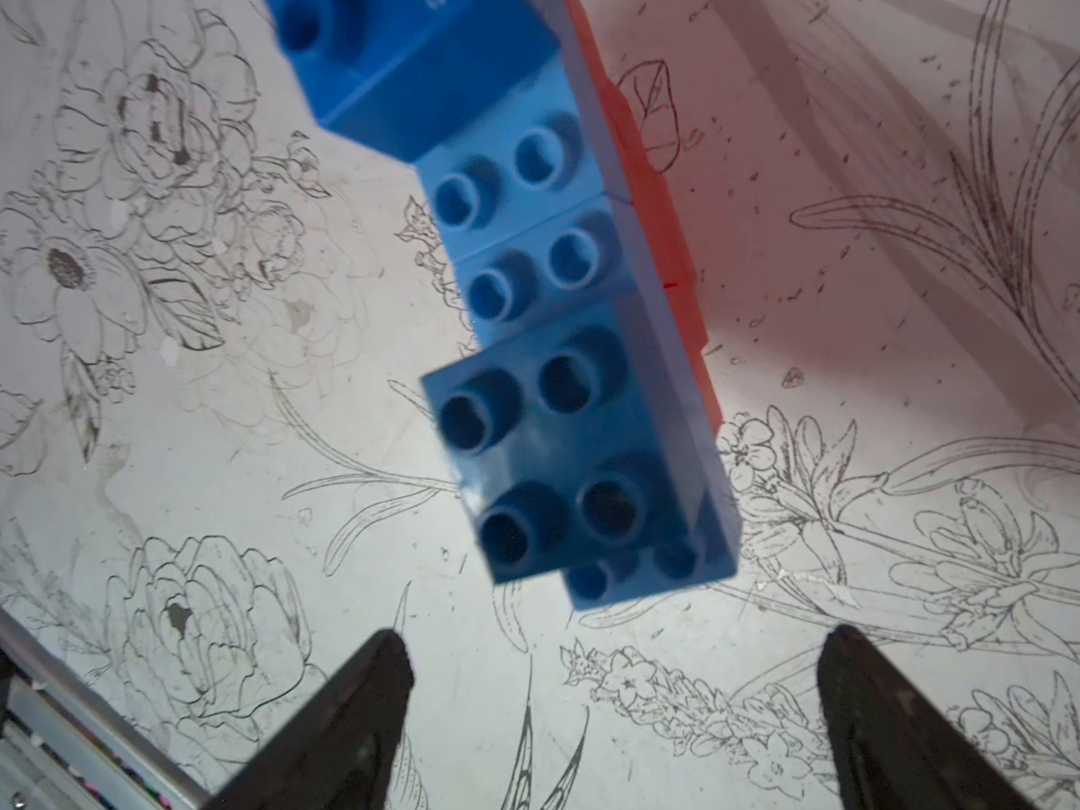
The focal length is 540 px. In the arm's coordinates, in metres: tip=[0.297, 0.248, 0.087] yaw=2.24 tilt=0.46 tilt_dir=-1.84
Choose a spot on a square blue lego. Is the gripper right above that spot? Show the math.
Square blue lego: pixel (410, 30)
Where the gripper would land: (686, 501)
Gap right in the image ~ -0.020 m
Gap up in the image ~ 0.090 m
Image right, in the arm's axes = (cos(yaw), sin(yaw)) = (cos(2.24), sin(2.24)) = (-0.620, 0.784)
Image up, in the arm's axes = (-sin(yaw), cos(yaw)) = (-0.784, -0.620)
Move = gap right * image right + gap up * image up = -0.020 * (-0.620, 0.784) + 0.090 * (-0.784, -0.620) = (-0.058, -0.071) m
Target = tip + move = (0.297, 0.248) + (-0.058, -0.071) = (0.239, 0.177) m
Distance to move = sqrt((-0.058)**2 + (-0.071)**2) = 0.092 m
Lined up (within 0.02 m)? 0.092 >= 0.02, so no
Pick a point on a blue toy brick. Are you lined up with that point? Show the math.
Blue toy brick: pixel (516, 167)
Where the gripper would land: (686, 501)
Gap right in the image ~ -0.016 m
Gap up in the image ~ 0.079 m
Image right, in the arm's axes = (cos(yaw), sin(yaw)) = (cos(2.24), sin(2.24)) = (-0.620, 0.784)
Image up, in the arm's axes = (-sin(yaw), cos(yaw)) = (-0.784, -0.620)
Move = gap right * image right + gap up * image up = -0.016 * (-0.620, 0.784) + 0.079 * (-0.784, -0.620) = (-0.052, -0.062) m
Target = tip + move = (0.297, 0.248) + (-0.052, -0.062) = (0.245, 0.186) m
Distance to move = sqrt((-0.052)**2 + (-0.062)**2) = 0.081 m
Lined up (within 0.02 m)? 0.081 >= 0.02, so no
